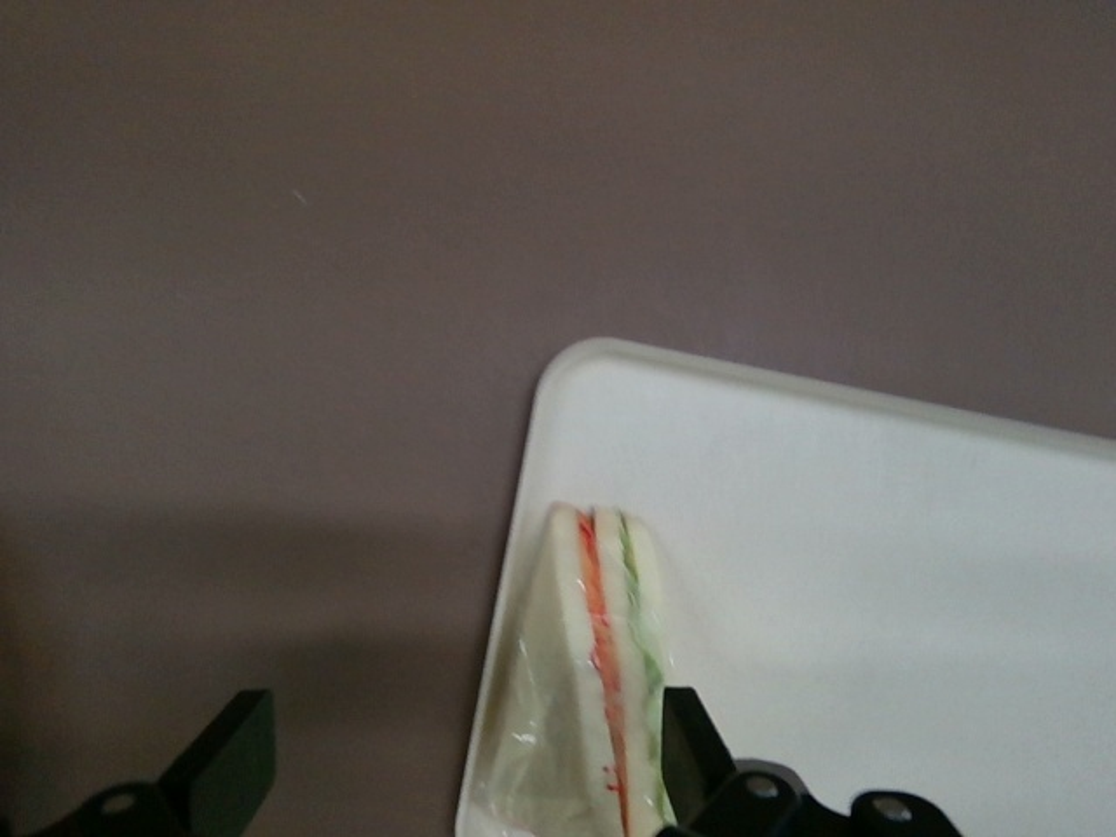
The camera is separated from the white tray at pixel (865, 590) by 34 cm.
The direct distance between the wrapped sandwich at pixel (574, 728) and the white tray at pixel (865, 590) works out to 17 cm.
